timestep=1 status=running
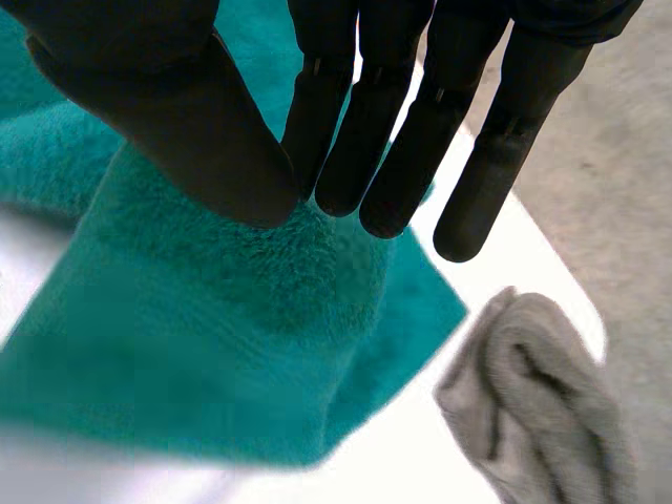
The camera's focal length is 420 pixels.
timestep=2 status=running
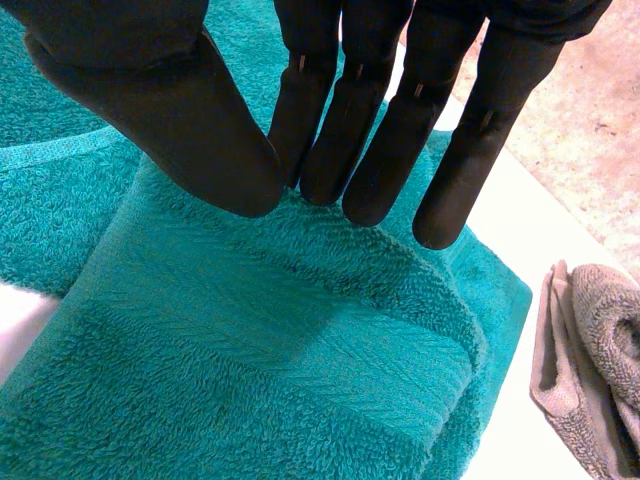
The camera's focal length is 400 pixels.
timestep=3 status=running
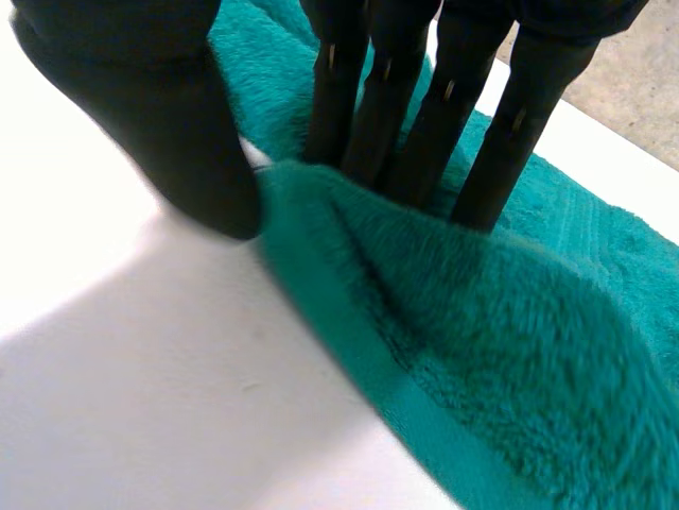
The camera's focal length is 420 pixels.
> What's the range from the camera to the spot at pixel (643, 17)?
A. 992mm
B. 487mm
B. 487mm
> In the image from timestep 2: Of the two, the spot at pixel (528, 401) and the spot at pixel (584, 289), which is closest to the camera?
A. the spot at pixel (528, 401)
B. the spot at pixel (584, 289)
A. the spot at pixel (528, 401)
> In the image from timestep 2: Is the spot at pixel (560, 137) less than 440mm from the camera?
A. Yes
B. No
B. No
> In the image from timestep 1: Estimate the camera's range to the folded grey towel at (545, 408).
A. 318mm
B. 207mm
A. 318mm
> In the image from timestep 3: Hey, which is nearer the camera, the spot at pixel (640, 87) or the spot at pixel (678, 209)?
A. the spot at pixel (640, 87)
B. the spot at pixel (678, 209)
B. the spot at pixel (678, 209)
